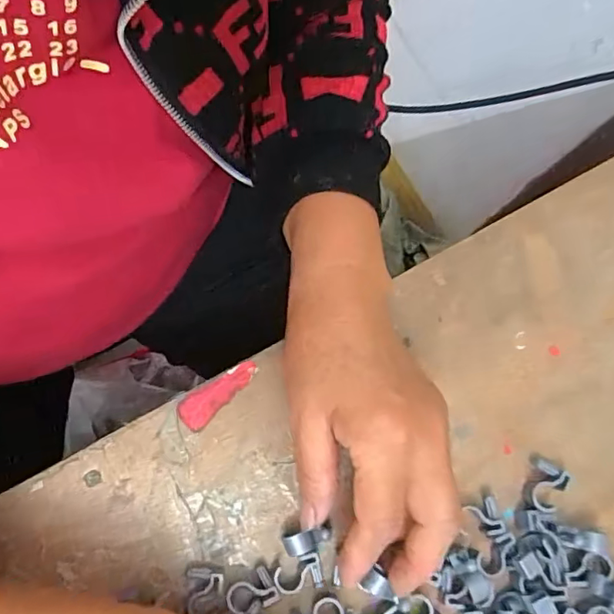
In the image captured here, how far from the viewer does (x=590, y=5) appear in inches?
22.51

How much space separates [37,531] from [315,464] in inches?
5.75

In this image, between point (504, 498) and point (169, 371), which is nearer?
point (504, 498)

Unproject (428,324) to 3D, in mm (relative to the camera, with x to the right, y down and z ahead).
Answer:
(66, 12, 307)

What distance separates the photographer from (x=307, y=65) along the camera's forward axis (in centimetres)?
30.2

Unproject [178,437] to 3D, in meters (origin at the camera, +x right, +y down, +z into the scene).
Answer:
(-0.071, 0.071, 0.267)

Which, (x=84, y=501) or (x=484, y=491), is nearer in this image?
(x=84, y=501)

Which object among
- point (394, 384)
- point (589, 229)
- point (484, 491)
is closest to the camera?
point (394, 384)

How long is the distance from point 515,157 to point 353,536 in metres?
0.681

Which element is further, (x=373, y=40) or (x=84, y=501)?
(x=373, y=40)

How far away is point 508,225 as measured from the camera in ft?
1.079

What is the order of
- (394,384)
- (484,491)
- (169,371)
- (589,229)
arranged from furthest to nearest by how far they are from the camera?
(169,371), (589,229), (484,491), (394,384)

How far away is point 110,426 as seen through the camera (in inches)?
24.14

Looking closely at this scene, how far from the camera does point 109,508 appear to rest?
25.2cm

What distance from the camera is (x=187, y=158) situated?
273 mm

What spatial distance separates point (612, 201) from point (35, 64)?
0.323 metres

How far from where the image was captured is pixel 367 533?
0.225 meters

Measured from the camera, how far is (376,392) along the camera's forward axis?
0.750 feet

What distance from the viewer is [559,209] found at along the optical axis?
0.337 meters

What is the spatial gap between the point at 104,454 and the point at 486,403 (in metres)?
0.211

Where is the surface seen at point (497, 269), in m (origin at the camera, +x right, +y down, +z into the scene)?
(0.107, -0.020, 0.322)

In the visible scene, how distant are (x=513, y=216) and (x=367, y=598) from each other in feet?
0.759

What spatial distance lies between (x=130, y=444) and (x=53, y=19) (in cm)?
19.3
